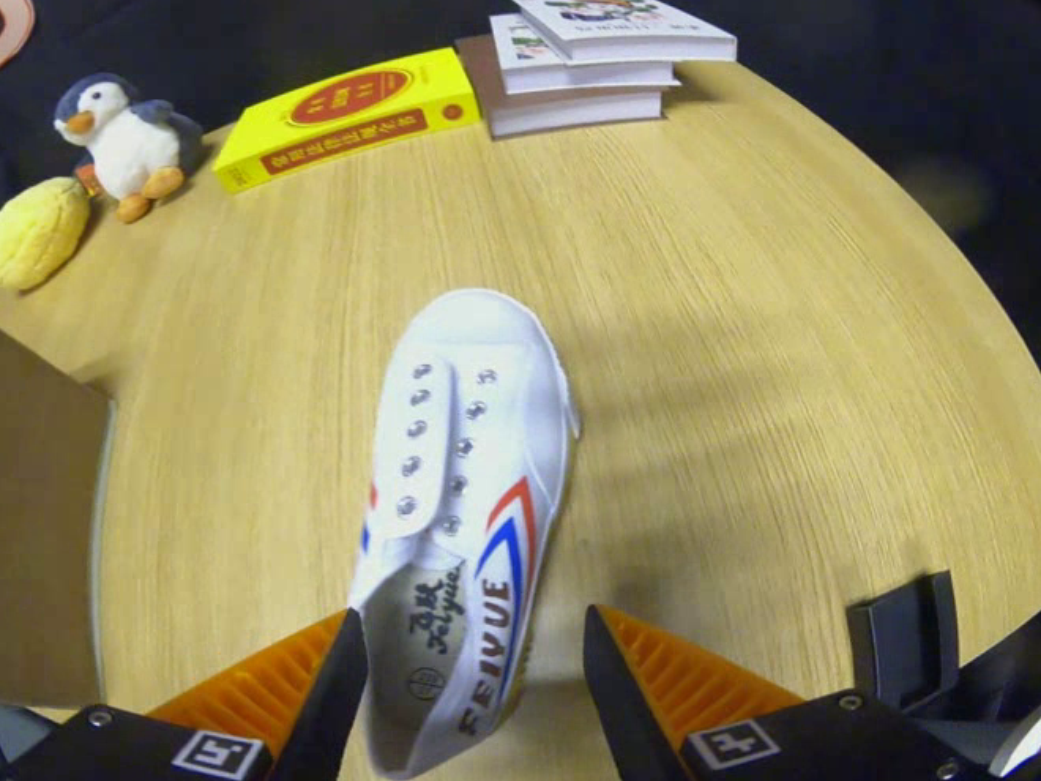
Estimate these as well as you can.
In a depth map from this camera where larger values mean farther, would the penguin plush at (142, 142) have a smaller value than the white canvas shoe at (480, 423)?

no

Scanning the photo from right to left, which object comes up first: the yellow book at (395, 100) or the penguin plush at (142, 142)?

the yellow book

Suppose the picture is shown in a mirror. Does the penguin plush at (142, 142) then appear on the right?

yes

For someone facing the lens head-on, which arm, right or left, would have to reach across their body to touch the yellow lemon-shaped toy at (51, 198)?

left

